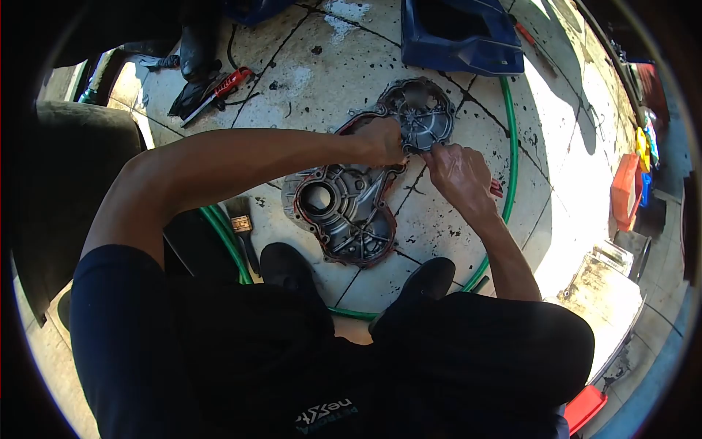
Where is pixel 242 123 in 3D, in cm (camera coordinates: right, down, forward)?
(-23.5, -21.7, 38.8)

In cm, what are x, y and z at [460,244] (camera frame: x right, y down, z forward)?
(25.5, 3.8, 50.7)

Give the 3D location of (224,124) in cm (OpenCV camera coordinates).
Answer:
(-27.9, -22.2, 38.1)

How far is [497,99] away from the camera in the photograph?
401 millimetres

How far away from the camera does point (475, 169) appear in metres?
0.281

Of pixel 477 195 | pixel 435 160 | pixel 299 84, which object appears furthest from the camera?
pixel 299 84

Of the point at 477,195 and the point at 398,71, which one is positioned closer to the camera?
the point at 477,195

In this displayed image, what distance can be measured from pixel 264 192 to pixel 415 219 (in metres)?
0.324

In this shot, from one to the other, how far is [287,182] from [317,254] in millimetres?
166

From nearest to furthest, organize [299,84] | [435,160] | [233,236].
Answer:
[435,160] < [299,84] < [233,236]

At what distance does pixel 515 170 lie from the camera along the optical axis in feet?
1.430

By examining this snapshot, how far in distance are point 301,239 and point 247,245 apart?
12.7cm

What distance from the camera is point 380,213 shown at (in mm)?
447

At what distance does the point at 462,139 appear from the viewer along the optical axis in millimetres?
431

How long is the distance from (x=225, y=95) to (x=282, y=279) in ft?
1.363

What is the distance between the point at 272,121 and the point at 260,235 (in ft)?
0.800

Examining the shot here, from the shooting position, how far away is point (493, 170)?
0.454 m

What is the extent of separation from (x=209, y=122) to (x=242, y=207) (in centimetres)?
21.4

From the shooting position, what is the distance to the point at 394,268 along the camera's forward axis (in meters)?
0.513

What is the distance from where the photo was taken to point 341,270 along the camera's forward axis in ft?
1.642

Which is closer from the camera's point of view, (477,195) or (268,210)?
(477,195)

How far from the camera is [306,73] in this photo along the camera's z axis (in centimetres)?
36.5
